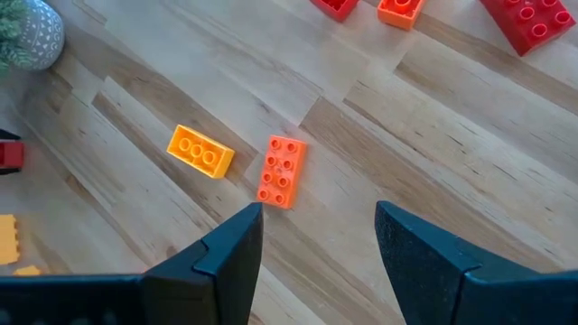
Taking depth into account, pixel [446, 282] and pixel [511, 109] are 0.24 m apart.
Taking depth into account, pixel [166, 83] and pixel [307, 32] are 0.17 m apart.
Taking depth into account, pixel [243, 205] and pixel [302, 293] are 0.10 m apart.
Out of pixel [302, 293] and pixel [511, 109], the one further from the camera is pixel [302, 293].
